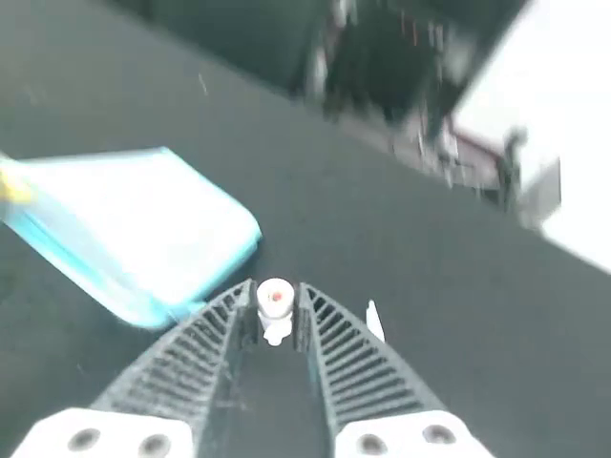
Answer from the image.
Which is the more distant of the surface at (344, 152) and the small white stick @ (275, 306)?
the surface at (344, 152)
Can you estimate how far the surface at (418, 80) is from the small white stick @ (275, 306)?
68.1 in
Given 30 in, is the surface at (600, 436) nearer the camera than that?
yep
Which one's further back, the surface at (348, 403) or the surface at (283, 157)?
the surface at (283, 157)
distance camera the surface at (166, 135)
19.9 in
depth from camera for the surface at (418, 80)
66.5 in
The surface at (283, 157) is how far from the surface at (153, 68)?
8.9 in
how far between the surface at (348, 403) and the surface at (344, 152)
19.1 in
